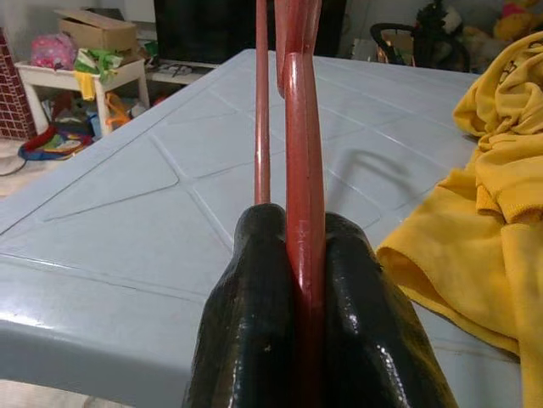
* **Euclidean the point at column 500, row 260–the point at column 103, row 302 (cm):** 20.1
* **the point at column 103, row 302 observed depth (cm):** 15.3
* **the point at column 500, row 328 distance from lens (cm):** 15.1
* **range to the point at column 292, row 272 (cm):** 6.6
